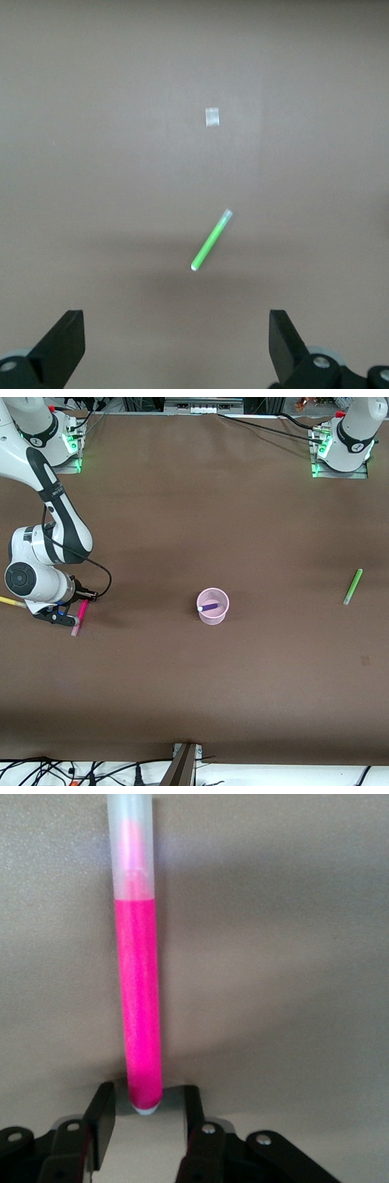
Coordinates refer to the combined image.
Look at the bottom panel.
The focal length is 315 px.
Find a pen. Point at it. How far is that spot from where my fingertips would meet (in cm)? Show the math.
Where the fingertips would meet: pixel (149, 1104), depth ~ 16.4 cm
Pen: pixel (136, 1012), depth ~ 12.8 cm
Ahead = object depth - fingertip depth = 12.8 - 16.4 = -3.6 cm
Right of the fingertips ~ -0.3 cm
Down from the fingertips ~ -5.1 cm
Total distance = sqrt(ahead**2 + right**2 + down**2) = sqrt((-3.6)**2 + (-0.3)**2 + (-5.1)**2) = 6.2 cm
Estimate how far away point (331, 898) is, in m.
0.12
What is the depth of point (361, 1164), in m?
0.17
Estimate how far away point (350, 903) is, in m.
0.12
